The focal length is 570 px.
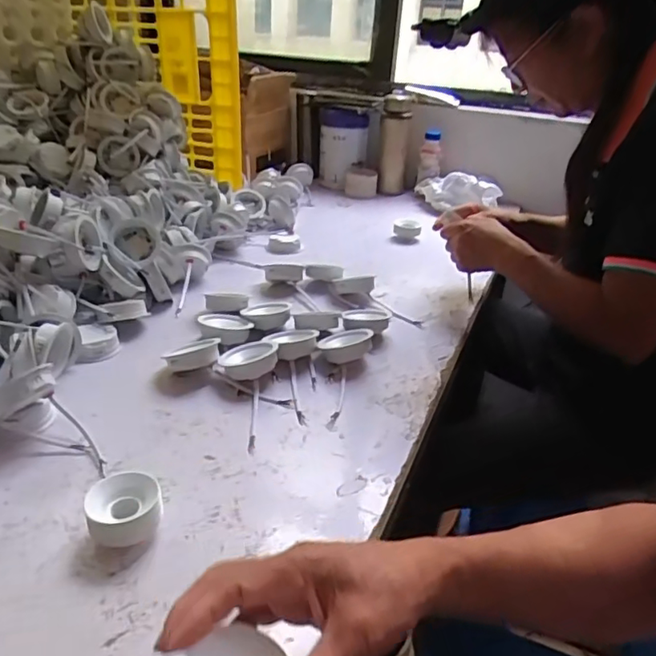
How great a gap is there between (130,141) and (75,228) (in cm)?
36.0

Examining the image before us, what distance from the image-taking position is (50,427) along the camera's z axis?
583 millimetres

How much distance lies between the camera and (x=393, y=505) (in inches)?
20.70

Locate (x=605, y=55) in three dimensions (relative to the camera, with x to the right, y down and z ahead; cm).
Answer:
(34.6, -34.0, 70.7)

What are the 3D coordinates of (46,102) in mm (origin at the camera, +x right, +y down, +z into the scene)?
(-553, -444, 1114)

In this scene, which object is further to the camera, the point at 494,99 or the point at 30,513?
the point at 494,99

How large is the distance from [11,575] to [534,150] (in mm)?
1426

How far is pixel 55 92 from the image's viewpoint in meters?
1.14

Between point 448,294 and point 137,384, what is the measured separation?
52.1cm

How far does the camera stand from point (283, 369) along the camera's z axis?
0.70 meters

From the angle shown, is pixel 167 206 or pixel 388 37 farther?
pixel 388 37

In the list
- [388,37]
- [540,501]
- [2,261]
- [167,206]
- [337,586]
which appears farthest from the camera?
[388,37]

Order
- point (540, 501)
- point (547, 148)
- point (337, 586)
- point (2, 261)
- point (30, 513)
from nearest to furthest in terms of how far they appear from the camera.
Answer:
point (337, 586) → point (30, 513) → point (2, 261) → point (540, 501) → point (547, 148)

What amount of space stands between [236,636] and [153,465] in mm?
274

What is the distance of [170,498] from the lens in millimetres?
510

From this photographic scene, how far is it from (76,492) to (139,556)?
105mm

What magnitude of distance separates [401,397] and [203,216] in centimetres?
56.0

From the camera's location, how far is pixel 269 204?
126.4cm

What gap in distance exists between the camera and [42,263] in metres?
0.76

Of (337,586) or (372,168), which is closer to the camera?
(337,586)

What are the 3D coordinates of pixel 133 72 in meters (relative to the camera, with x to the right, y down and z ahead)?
(-0.414, -0.544, 1.208)

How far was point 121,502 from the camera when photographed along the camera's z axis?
0.47m

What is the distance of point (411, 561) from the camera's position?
1.074 ft
